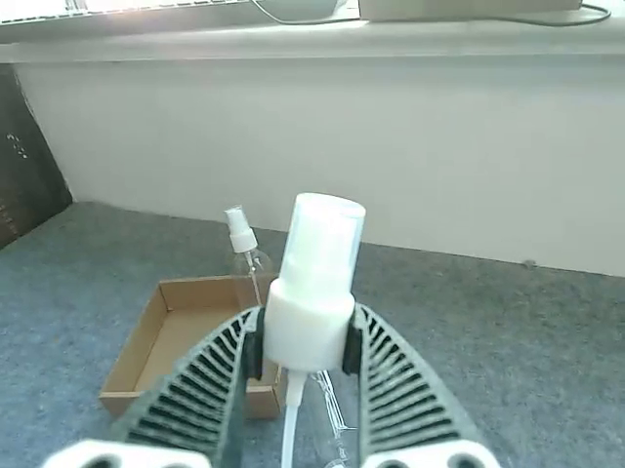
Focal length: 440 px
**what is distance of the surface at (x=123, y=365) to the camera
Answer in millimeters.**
424

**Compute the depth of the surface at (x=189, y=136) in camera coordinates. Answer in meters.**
0.599

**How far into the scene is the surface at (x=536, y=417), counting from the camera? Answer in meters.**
0.355

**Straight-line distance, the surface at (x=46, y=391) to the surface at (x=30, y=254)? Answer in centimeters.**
29.3

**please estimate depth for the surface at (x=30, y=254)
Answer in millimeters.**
648

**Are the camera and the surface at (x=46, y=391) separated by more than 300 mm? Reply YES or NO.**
YES.

